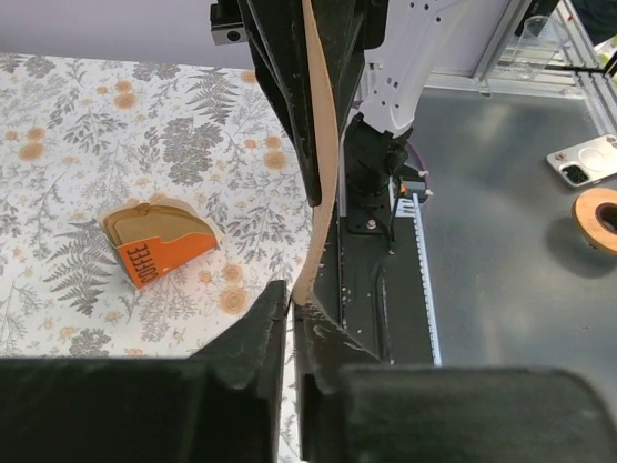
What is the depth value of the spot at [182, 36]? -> 827 millimetres
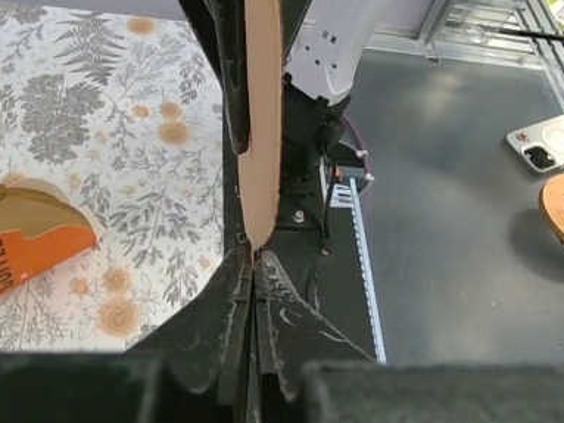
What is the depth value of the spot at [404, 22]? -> 952 millimetres
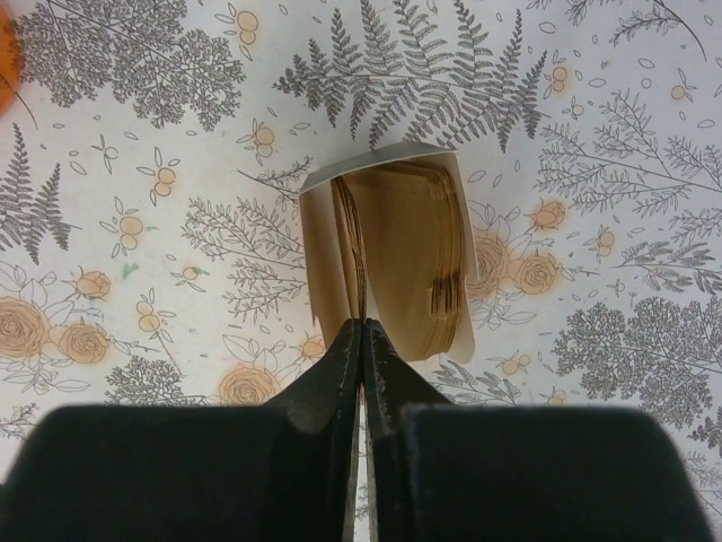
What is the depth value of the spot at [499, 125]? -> 265 millimetres
